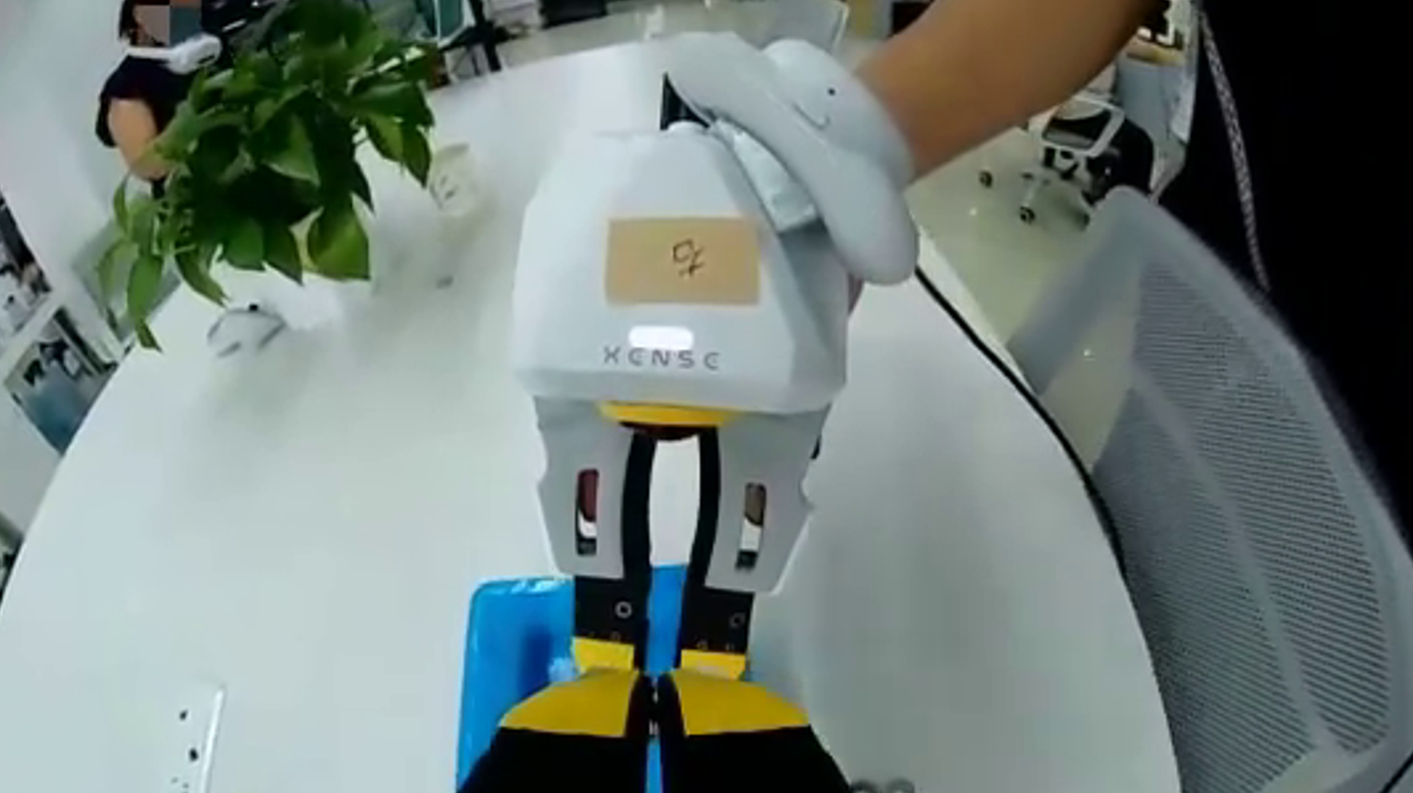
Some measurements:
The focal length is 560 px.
(1) the depth at the leafy potted plant located at <263, 189>?
Solution: 36.1 centimeters
(2) Let me know the length of the tan label located at <658, 258>.
Solution: 2.5 centimeters
(3) Compare the tan label located at <658, 258> with the blue tray located at <518, 616>: which one is closer to the camera?
Solution: the tan label
